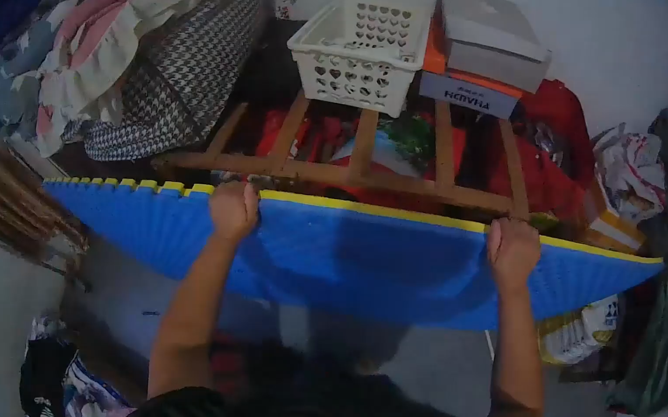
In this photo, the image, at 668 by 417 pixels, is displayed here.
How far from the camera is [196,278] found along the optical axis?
330mm

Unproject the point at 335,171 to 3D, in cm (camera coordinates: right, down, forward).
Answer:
(0.2, -6.9, 49.8)

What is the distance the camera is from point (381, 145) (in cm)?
57.0

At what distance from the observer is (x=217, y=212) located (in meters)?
0.398

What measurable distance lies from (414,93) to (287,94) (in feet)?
1.198

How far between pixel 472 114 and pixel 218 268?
0.996 m

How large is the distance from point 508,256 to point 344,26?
75.7 centimetres

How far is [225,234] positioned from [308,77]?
38.4 centimetres

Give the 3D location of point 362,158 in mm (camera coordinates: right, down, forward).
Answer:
(54, -97, 510)

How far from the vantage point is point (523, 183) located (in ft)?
1.507

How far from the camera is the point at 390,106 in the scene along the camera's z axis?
54.0 cm

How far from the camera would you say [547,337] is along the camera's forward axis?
96.4 centimetres

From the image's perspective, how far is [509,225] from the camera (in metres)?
0.311

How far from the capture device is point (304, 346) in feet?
3.810

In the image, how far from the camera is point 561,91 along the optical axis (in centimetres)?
57.5

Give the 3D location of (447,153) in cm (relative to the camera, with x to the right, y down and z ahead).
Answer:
(22.6, -11.3, 50.2)
